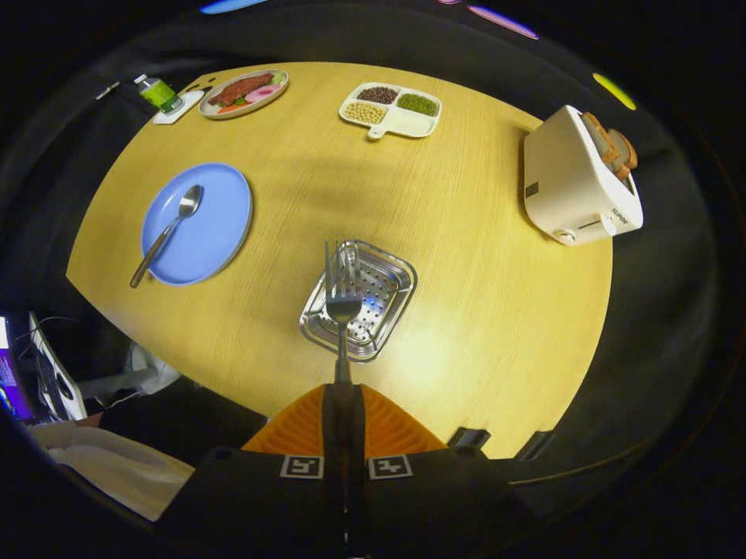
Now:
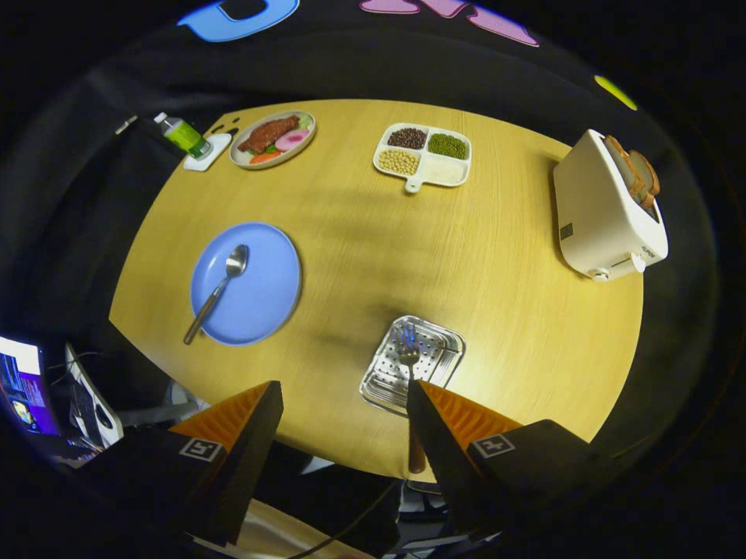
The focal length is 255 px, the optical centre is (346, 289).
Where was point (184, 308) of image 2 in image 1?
[134, 251]
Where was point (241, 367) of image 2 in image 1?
[185, 308]
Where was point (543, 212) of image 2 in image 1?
[510, 172]
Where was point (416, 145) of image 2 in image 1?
[385, 100]
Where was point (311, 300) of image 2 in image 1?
[260, 238]
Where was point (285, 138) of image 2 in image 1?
[256, 92]
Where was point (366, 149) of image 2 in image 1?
[334, 101]
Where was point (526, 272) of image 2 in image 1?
[487, 223]
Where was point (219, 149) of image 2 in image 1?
[190, 104]
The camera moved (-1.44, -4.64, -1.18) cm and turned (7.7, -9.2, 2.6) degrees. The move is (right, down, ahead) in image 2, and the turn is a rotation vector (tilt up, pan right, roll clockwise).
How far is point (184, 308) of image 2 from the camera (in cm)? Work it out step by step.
Match in image 1: (134, 251)
Lens distortion: too large to triangulate
Depth by eye ≈ 39.5 cm
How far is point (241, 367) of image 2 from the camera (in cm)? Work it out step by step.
Match in image 1: (185, 308)
Lens distortion: too large to triangulate
Depth by eye ≈ 34.5 cm
